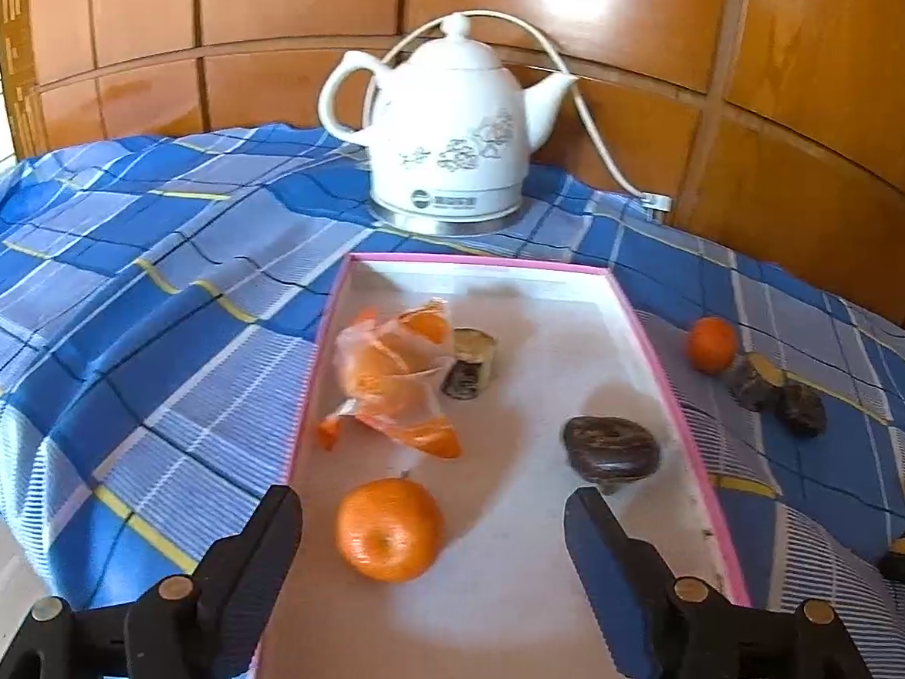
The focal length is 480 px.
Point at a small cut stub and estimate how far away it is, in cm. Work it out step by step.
Position in the image: (474, 360)
Endpoints: (460, 400), (477, 329)
Span in the image = √((477 - 460)² + (400 - 329)²) = 73 px
Physical span ≈ 4.1 cm
Distance from the camera = focal length × physical span / span in the image = 480 × 4.1 / 73 = 27.0 cm
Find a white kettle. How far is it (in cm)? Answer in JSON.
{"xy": [454, 136], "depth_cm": 35.3}
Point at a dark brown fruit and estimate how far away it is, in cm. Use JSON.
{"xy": [612, 446], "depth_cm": 20.3}
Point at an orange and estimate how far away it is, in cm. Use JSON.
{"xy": [389, 538], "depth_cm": 16.4}
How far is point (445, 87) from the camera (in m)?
0.340
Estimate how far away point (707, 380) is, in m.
0.291
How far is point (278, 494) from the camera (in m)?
0.105
